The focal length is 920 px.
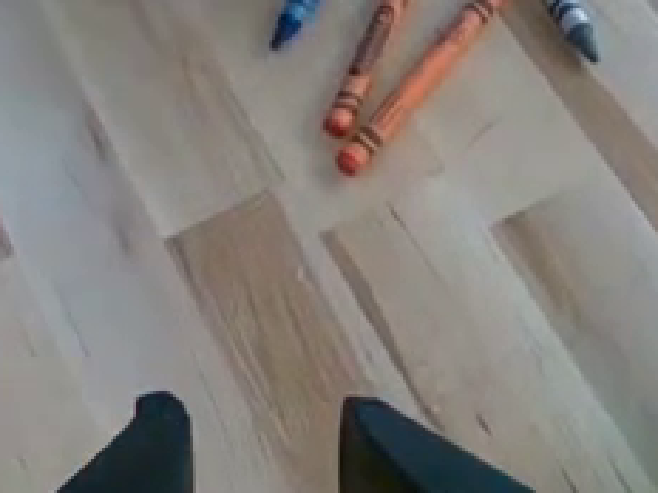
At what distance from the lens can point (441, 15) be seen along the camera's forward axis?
0.320 metres

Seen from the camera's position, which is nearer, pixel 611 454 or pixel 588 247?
pixel 611 454

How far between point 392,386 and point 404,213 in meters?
0.055

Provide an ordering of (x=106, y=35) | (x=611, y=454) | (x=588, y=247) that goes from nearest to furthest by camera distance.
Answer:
(x=611, y=454)
(x=588, y=247)
(x=106, y=35)

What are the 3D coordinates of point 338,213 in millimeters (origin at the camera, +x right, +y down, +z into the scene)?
(2, -10, 294)

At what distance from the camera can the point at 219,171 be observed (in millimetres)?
298

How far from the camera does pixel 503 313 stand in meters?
0.285

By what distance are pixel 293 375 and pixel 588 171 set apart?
0.369 feet

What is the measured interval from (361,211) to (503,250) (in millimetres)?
45

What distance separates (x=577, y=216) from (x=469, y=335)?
0.169 ft

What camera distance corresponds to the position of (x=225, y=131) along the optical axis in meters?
0.303

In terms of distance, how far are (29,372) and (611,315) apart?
17.5cm

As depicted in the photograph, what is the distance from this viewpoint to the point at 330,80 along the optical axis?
0.311m

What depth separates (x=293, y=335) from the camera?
0.280 metres

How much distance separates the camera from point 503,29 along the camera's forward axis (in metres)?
0.319

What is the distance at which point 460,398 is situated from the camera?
0.904ft

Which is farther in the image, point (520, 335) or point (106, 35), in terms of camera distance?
point (106, 35)

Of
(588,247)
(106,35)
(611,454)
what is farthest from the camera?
(106,35)

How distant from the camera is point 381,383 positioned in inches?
10.86

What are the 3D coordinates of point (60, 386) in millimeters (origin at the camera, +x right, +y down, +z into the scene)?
(-82, 43, 271)

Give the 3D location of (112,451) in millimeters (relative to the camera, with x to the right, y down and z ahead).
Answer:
(-21, 20, 86)

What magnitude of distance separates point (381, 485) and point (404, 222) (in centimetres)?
20.8
